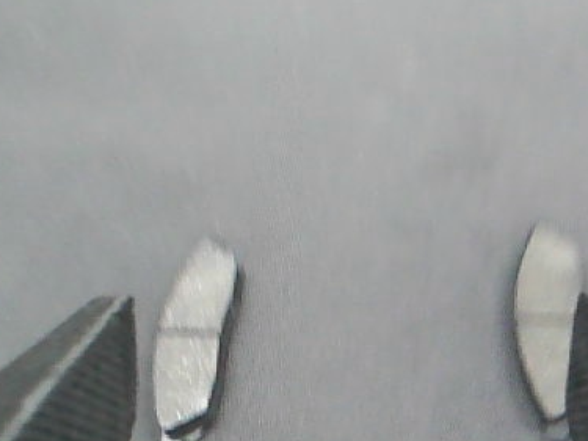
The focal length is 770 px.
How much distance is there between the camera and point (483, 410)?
0.380 meters

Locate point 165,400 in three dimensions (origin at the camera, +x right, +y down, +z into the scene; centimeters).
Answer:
(-6.3, 8.8, 39.6)

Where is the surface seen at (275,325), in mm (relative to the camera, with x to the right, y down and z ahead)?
(-10, 56, 419)

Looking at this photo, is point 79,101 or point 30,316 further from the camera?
point 79,101

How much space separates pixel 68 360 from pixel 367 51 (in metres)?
0.444

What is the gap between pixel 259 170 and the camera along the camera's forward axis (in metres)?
0.476

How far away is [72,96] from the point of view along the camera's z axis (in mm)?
531

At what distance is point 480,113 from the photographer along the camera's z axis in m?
0.478

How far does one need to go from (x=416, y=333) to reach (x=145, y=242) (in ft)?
0.543

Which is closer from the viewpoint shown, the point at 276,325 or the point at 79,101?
the point at 276,325

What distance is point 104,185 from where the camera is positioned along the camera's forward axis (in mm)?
485

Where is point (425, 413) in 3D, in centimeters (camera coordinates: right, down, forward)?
(6.4, 9.4, 38.3)

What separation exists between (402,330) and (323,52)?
21.2cm

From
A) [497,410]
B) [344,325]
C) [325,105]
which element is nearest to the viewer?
[497,410]

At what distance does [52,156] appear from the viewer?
1.652 feet

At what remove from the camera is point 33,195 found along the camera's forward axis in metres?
0.489

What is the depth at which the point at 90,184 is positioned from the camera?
1.599 ft

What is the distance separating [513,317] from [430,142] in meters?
0.128

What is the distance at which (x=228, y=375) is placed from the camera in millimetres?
408

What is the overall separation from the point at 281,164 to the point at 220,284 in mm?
90

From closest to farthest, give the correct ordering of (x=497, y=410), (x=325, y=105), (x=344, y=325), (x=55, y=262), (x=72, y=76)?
(x=497, y=410)
(x=344, y=325)
(x=55, y=262)
(x=325, y=105)
(x=72, y=76)

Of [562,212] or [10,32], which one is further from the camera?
[10,32]

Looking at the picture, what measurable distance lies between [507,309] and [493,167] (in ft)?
0.306
